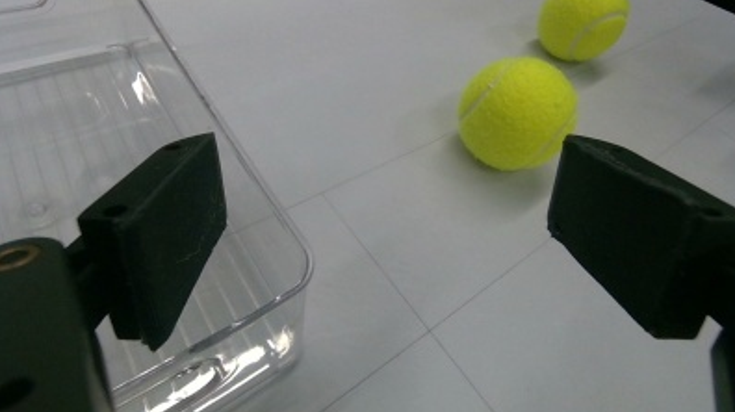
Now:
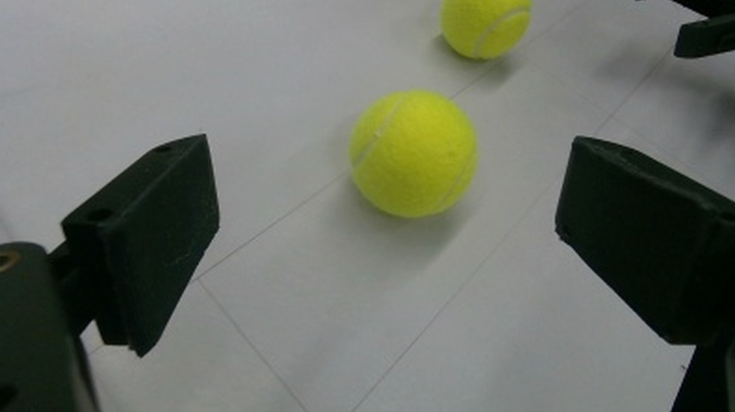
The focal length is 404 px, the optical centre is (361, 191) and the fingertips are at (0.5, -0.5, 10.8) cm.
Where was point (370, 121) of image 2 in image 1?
[483, 77]
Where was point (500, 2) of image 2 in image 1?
[598, 5]
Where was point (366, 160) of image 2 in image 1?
[477, 108]
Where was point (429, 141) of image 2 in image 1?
[538, 92]
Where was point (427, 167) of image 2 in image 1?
[534, 114]
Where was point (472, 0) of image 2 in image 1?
[572, 3]
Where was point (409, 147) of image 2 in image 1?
[519, 95]
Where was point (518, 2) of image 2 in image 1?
[616, 6]
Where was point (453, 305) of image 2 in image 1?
[544, 250]
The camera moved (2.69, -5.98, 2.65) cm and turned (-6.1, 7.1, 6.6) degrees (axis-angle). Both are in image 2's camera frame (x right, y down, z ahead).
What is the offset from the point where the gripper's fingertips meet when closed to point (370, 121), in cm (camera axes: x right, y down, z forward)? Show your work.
Same point in image 1: (483, 77)
Lens distortion: small
With the camera's turn undone = (483, 77) rotated by (6.1, -7.1, -6.6) degrees = (417, 22)
Parallax in y = 22 - 121 = -99 px
Pixels from centre = 22 - 191 = -169 px
Depth = (focal length * move down - pixels from centre * move ahead) / parallax = (404 * (-5.98) - (-169) * 2.65) / (-99) = (-2415.92 - (-447.85)) / (-99) = -1968.07 / (-99) = 19.9 cm
Right of the camera = (x - centre x) * depth / focal length = (370 - 361) * 19.9 / 404 = 0.4 cm
Down from the camera = (y - centre y) * depth / focal length = (121 - 191) * 19.9 / 404 = -3.4 cm
From the fingertips = (right, down, depth) - fingertips = (0.4, -3.4, 19.9) - (0.5, -0.5, 10.8) = (-0.1, -2.9, 9.1) cm
Would the fingertips close on that exact spot? no
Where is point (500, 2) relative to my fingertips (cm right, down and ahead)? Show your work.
Same point in image 1: (598, 5)
Lens distortion: small
With the camera's turn undone = (598, 5) rotated by (6.1, -7.1, -6.6) degrees = (522, -60)
Parallax in y = -60 - 2 = -62 px
Pixels from centre = -60 - 191 = -251 px
Depth = (focal length * move down - pixels from centre * move ahead) / parallax = (404 * (-5.98) - (-251) * 2.65) / (-62) = (-2415.92 - (-665.15)) / (-62) = -1750.77 / (-62) = 28.2 cm
Right of the camera = (x - centre x) * depth / focal length = (500 - 361) * 28.2 / 404 = 9.7 cm
Down from the camera = (y - centre y) * depth / focal length = (2 - 191) * 28.2 / 404 = -13.2 cm
From the fingertips = (right, down, depth) - fingertips = (9.7, -13.2, 28.2) - (0.5, -0.5, 10.8) = (9.2, -12.7, 17.4) cm
Would the fingertips close on that exact spot? no
